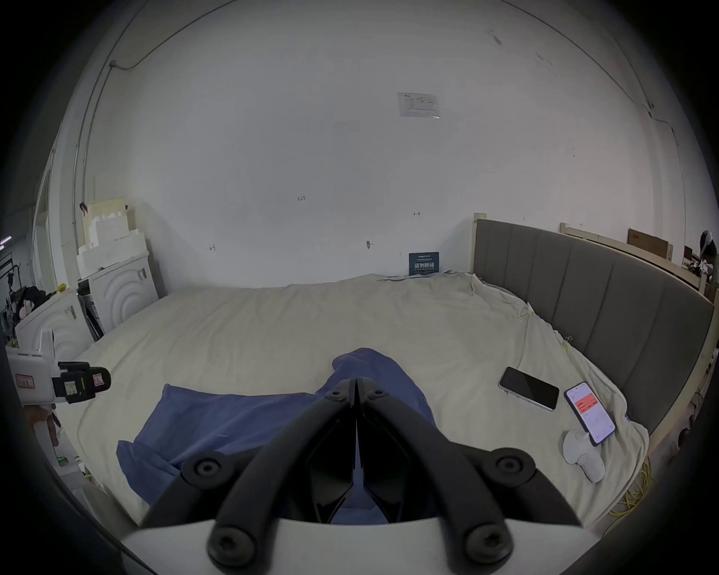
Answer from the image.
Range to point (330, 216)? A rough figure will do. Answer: Looks like 108 centimeters.
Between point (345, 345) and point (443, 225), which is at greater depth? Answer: Point (443, 225), it's more distant.
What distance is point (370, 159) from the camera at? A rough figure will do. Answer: 98 centimeters or so.
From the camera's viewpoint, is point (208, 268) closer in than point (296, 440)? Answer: nope
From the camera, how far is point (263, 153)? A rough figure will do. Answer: That's 95 centimeters.
